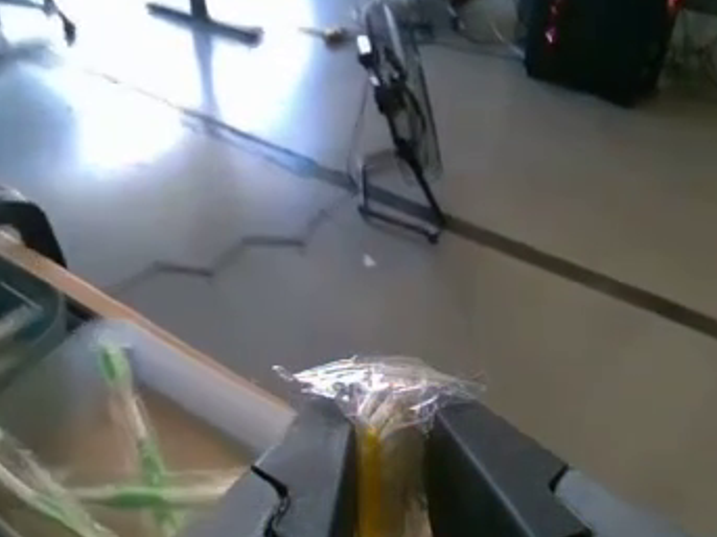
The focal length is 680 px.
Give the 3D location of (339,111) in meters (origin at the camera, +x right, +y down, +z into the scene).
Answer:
(-0.073, -0.588, 2.561)

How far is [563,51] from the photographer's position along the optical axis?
2.690 m

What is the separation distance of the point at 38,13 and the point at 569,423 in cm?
312.5

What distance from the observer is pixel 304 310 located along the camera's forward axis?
173.9 centimetres

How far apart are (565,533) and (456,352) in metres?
1.596

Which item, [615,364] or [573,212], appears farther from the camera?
[573,212]

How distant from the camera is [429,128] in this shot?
6.094 feet

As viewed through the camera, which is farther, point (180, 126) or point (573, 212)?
point (180, 126)

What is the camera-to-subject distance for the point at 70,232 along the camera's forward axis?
1987mm

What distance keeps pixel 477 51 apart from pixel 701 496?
7.114ft

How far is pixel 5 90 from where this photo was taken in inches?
106.09

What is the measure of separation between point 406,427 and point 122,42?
3322mm

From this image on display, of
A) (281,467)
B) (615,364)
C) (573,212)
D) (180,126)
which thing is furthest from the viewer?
(180,126)

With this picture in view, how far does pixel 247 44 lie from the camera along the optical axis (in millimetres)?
3042

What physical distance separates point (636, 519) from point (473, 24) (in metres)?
3.354

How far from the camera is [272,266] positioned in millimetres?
1871

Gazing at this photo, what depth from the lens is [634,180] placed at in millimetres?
2212

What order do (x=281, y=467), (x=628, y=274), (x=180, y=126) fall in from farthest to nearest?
(x=180, y=126), (x=628, y=274), (x=281, y=467)

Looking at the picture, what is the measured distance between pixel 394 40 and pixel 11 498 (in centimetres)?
167.3

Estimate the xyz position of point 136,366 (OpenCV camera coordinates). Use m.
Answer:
(-0.128, 0.057, 0.385)

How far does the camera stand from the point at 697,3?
2698 millimetres

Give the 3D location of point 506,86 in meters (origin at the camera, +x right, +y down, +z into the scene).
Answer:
(0.585, -0.719, 2.727)

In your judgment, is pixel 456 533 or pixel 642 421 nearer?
pixel 456 533
